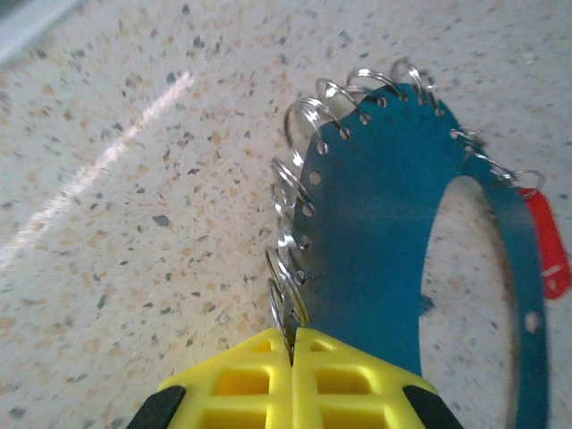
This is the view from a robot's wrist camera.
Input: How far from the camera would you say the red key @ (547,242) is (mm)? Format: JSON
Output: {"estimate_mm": 149}
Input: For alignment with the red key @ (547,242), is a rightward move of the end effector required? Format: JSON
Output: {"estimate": true}
